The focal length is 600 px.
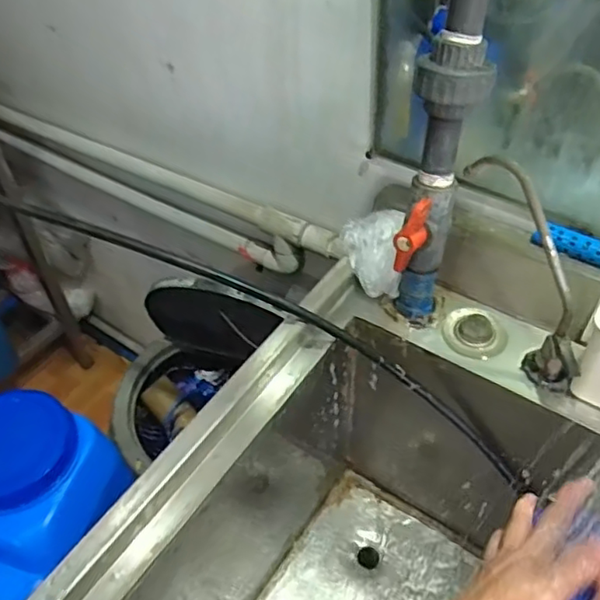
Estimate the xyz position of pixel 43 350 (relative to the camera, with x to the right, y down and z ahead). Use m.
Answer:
(-0.750, 0.147, 1.749)

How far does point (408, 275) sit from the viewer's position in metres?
0.672

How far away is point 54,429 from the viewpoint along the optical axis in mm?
613

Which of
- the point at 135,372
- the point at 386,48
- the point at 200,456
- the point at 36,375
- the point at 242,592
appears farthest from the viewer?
the point at 36,375

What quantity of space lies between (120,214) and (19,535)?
3.106ft

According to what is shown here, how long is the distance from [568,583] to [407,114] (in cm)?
54.2

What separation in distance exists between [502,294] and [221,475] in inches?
15.15

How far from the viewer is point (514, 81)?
2.098 feet

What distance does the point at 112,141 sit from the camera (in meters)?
1.186

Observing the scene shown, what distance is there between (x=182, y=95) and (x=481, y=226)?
1.715ft

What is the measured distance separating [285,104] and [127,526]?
23.16 inches

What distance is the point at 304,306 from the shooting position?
2.261 feet

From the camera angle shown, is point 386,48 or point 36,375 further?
point 36,375

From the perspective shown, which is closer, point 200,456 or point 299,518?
point 200,456

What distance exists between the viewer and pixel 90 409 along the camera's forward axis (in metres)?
1.857

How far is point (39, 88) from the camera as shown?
1.231 meters

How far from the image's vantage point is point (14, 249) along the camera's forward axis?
148.8cm

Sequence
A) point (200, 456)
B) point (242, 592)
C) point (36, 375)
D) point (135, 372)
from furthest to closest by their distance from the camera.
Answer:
point (36, 375) > point (135, 372) > point (242, 592) > point (200, 456)

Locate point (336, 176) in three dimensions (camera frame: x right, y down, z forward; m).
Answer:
(0.052, -0.176, 0.856)

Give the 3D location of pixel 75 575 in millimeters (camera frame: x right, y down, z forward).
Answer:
(-185, 227, 493)

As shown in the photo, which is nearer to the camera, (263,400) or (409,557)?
(263,400)

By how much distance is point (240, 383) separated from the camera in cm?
61.5

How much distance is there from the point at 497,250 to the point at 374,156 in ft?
0.684
